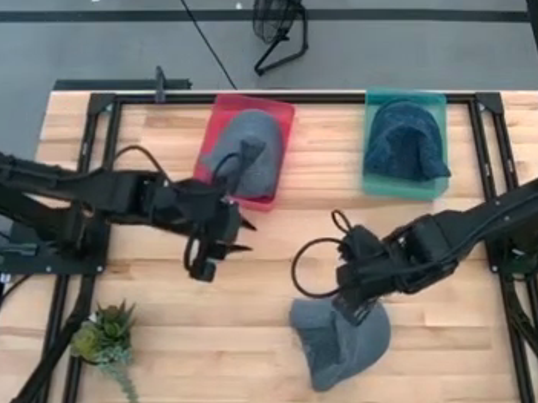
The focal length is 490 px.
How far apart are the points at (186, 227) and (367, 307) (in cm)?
30.8
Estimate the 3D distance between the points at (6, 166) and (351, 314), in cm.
53.6
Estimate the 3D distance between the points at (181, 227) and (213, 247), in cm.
6.7
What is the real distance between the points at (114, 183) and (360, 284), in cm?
38.1
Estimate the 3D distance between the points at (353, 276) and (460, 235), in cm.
14.8
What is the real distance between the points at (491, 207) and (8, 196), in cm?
73.5
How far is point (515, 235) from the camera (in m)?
0.92
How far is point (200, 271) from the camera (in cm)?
79.0
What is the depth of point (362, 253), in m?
0.75
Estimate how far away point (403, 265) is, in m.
0.64
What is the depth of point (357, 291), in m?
0.65
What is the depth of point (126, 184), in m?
0.72
